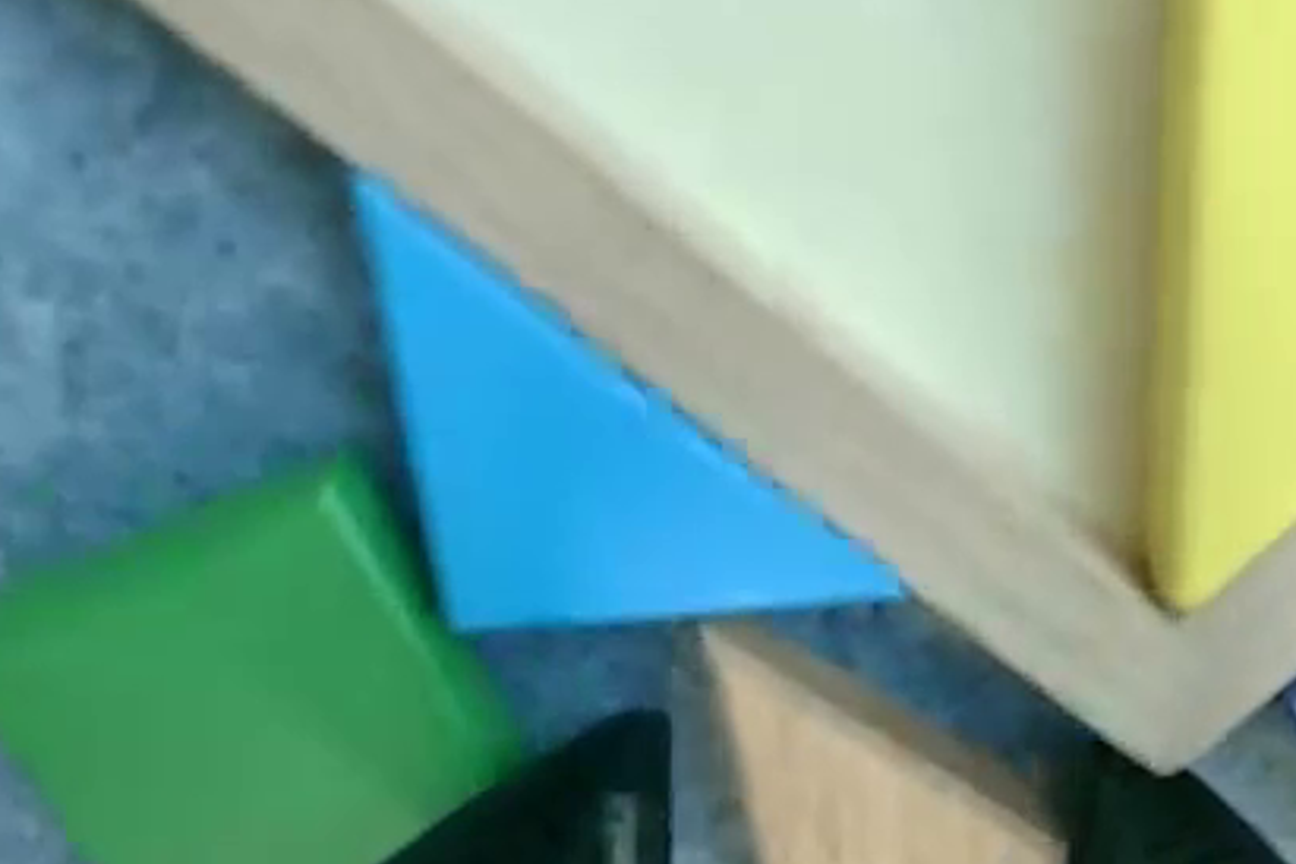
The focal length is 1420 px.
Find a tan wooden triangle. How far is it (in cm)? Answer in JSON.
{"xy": [900, 837], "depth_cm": 11.6}
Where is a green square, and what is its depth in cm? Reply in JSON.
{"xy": [234, 695], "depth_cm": 10.9}
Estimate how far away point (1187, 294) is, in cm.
9.2
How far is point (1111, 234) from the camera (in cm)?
9.4
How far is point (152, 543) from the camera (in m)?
0.106
